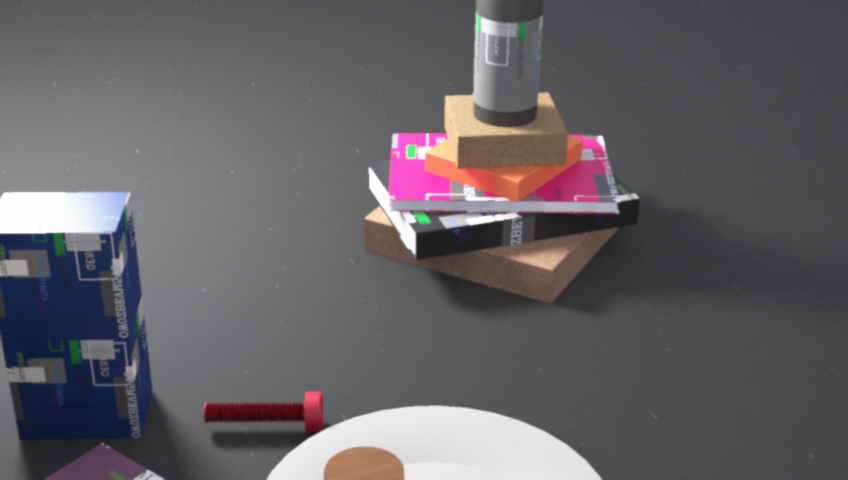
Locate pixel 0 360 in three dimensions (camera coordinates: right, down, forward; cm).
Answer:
(-34.8, 9.9, 107.1)

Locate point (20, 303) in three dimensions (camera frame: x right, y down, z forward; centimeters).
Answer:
(-28.5, 4.5, 92.0)

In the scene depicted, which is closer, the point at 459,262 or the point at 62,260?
the point at 62,260

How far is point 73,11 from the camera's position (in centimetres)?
181.5

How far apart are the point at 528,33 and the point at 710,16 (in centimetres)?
76.5

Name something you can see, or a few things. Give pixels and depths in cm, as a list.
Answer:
- box (73,316): 92.7 cm

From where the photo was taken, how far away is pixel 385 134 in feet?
4.809

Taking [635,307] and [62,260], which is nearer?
[62,260]

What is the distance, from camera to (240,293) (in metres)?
1.166

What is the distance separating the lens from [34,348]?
36.97 inches

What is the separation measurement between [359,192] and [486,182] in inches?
8.17

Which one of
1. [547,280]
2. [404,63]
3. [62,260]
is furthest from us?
[404,63]

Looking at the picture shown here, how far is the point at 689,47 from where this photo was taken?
171.4cm

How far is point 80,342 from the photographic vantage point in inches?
36.93

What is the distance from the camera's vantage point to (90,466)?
2.988 ft

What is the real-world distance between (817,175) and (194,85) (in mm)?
736

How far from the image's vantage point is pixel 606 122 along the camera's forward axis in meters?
1.500

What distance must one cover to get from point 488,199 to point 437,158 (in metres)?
0.067
